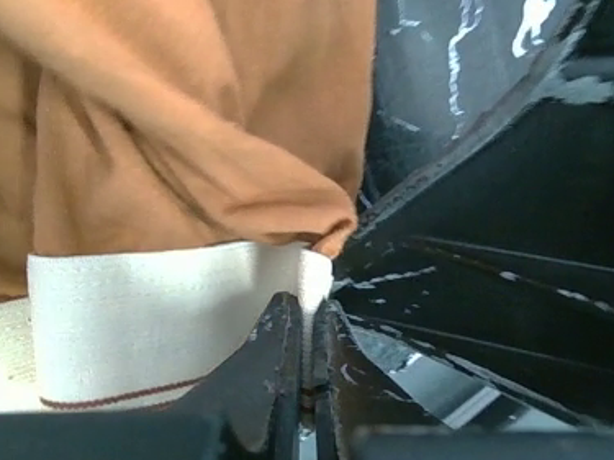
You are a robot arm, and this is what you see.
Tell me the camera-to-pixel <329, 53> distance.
~15cm
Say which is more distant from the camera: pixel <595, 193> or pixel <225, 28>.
pixel <225, 28>
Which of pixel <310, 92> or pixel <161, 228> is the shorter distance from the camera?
pixel <161, 228>
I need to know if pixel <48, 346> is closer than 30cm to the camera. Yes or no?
yes
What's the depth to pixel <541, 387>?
~12cm
